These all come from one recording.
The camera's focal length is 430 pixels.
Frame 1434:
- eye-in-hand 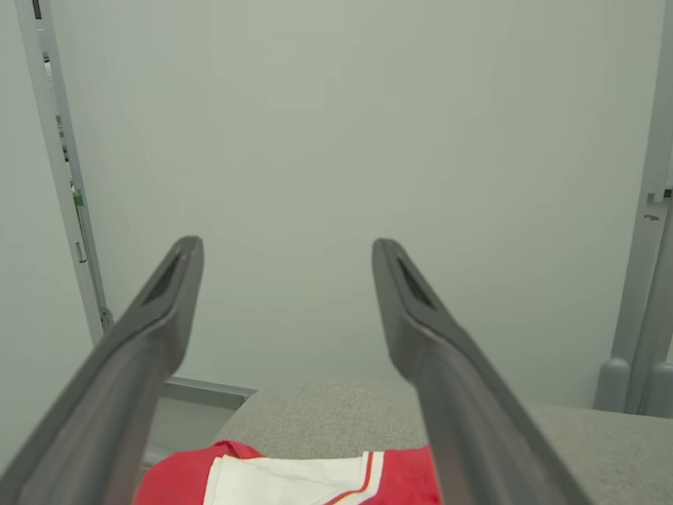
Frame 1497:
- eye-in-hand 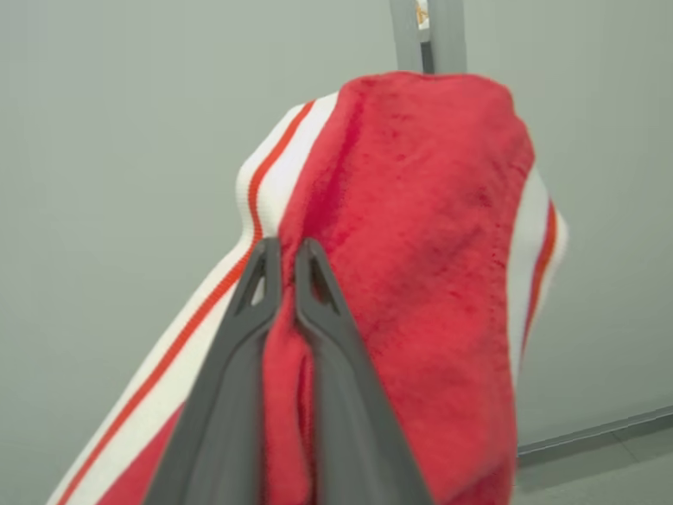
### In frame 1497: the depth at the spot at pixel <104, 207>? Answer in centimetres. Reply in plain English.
Estimated at 48.9 cm.

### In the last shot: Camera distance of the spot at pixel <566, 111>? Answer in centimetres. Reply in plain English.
Roughly 55.1 cm from the viewpoint.

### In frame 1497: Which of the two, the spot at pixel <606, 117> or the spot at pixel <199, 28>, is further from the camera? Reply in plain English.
Looks like the spot at pixel <606, 117>.

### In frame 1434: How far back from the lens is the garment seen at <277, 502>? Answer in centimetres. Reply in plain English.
The garment seen at <277, 502> sits about 26.3 cm away.

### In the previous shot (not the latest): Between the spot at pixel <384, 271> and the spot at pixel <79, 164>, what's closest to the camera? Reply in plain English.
That would be the spot at pixel <384, 271>.

